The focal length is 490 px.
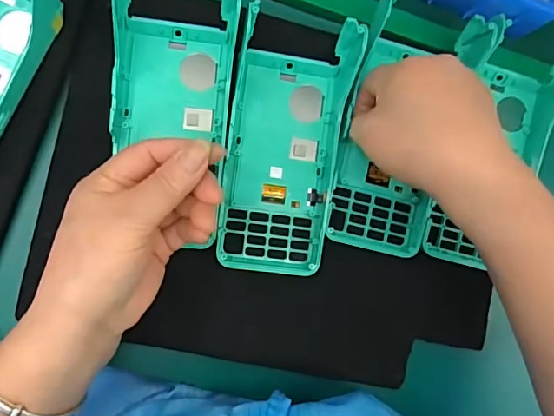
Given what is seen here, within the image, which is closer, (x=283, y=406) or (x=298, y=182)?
(x=283, y=406)

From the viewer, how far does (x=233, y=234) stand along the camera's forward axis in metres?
0.347

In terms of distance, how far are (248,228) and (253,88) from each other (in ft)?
0.333

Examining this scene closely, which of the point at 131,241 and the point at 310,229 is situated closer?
the point at 131,241

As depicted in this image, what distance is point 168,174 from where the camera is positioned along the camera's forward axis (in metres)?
0.260

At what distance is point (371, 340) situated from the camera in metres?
0.360

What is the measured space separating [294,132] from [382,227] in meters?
0.098

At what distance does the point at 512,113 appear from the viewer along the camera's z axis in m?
0.391

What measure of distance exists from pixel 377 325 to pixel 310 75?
190 millimetres

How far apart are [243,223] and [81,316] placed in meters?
0.137

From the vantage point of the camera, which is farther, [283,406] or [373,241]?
[373,241]

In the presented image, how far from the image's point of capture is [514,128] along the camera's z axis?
39.3 cm

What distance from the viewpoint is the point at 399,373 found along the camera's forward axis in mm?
366

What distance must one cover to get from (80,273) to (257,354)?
0.517 ft

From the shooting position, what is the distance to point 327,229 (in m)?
0.346

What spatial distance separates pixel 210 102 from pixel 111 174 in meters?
0.107

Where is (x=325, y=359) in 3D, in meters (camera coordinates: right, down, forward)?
(0.035, 0.111, 0.356)

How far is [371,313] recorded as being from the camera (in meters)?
0.359

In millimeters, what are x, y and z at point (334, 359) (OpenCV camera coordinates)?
(42, 111, 357)

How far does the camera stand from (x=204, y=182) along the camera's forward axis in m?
0.273

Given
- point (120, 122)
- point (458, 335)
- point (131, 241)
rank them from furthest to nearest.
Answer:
point (458, 335)
point (120, 122)
point (131, 241)

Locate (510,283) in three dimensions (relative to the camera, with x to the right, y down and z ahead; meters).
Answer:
(0.123, 0.040, 0.259)

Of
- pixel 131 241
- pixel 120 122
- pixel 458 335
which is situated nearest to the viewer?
pixel 131 241
